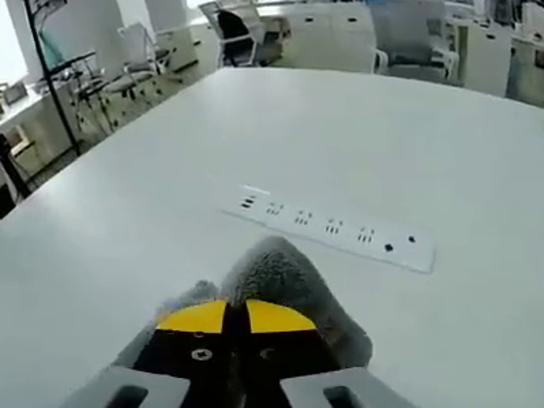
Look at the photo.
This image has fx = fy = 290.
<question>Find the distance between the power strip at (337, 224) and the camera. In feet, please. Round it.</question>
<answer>1 ft</answer>
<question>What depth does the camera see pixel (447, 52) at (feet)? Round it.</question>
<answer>5 ft</answer>
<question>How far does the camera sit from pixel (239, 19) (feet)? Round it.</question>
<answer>7 ft</answer>
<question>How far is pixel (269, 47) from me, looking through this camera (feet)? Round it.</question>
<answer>7 ft</answer>
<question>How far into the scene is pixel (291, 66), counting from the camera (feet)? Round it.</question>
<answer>8 ft</answer>
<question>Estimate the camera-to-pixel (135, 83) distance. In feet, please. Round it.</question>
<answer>8 ft</answer>
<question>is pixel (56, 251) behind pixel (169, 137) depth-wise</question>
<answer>no</answer>
